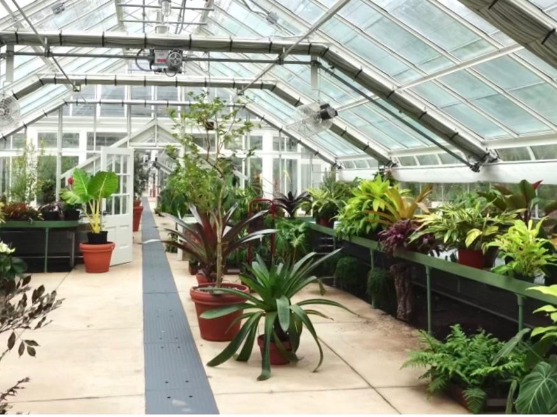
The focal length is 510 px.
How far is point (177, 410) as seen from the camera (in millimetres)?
2915

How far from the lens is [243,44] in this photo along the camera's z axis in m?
7.65

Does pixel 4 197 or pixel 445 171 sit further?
pixel 445 171

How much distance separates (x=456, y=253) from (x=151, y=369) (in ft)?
8.70

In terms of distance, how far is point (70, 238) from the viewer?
796cm

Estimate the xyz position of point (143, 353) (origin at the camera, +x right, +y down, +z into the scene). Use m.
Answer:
(-1.06, 1.14, 3.95)

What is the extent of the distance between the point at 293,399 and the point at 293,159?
37.9 ft

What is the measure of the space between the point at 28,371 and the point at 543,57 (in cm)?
548

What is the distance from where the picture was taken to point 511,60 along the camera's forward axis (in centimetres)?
622

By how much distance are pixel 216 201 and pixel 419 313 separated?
237 cm

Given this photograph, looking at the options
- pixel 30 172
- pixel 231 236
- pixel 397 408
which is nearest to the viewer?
pixel 397 408

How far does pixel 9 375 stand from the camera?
11.2ft

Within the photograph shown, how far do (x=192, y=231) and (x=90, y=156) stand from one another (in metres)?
9.34

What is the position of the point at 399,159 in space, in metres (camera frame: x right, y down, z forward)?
(2.81, -1.14, 12.01)

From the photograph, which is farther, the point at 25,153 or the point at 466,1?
the point at 25,153

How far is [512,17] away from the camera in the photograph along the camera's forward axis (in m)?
5.01

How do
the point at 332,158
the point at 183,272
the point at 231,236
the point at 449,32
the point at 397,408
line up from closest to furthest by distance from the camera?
the point at 397,408
the point at 231,236
the point at 449,32
the point at 183,272
the point at 332,158

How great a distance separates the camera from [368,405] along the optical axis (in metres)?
3.05

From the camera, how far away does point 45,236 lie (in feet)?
25.0

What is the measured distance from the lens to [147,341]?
4276 mm

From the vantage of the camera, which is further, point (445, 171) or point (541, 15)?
point (445, 171)

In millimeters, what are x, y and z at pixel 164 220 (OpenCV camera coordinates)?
(-3933, 406, 17364)

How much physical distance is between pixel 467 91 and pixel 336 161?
7379 mm
